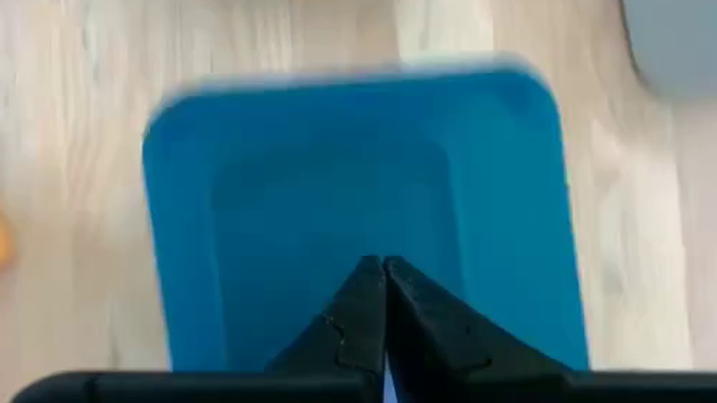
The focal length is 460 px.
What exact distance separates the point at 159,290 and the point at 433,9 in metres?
0.172

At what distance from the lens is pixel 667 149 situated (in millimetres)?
239

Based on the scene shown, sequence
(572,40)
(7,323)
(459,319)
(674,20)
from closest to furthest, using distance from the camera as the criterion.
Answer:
(459,319), (7,323), (674,20), (572,40)

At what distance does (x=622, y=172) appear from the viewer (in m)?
0.233

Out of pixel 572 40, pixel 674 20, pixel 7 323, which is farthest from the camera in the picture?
pixel 572 40

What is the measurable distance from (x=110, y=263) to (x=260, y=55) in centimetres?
10.6

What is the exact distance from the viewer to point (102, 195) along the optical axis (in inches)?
7.08

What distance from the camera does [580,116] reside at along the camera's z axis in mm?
228

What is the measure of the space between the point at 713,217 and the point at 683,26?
4.09 inches

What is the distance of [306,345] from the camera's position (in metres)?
0.064

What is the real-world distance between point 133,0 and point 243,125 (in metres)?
0.069

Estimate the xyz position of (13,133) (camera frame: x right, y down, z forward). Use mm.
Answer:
(-136, -27, 173)

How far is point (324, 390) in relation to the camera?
3.4 centimetres

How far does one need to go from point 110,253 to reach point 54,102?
0.064 meters

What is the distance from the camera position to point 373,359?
0.061m

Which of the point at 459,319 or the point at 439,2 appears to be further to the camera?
the point at 439,2

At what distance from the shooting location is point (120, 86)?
0.596 feet

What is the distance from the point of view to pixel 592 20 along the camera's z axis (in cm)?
23.0

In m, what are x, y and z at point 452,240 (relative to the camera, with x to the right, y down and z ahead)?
(0.040, 0.017, 0.202)

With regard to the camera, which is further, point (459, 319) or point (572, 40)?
point (572, 40)

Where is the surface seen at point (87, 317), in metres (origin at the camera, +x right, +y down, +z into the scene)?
(-0.108, 0.046, 0.178)

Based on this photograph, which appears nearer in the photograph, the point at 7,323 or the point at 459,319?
the point at 459,319
